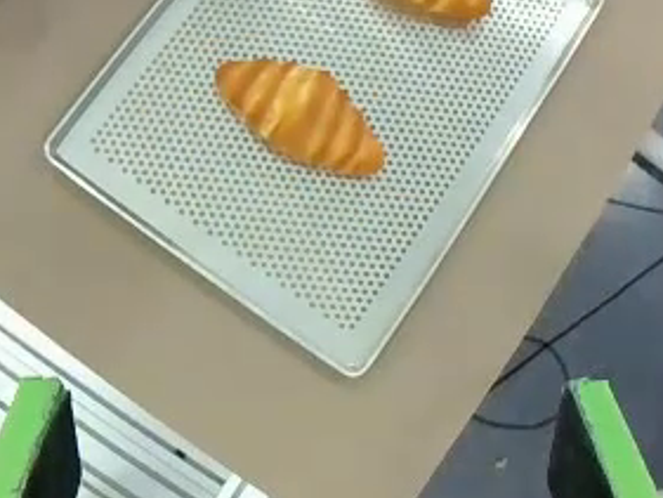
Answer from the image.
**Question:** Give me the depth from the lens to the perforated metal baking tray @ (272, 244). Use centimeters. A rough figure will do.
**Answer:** 67 centimeters.

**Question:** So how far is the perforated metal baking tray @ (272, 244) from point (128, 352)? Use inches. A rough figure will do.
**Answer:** 6 inches.

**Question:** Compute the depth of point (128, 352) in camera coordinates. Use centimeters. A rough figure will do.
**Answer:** 65 centimeters.

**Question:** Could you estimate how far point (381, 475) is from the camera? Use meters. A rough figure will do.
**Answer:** 0.67 meters.

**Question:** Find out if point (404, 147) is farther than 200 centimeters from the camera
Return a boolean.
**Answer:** False

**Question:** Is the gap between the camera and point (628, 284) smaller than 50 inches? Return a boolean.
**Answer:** False

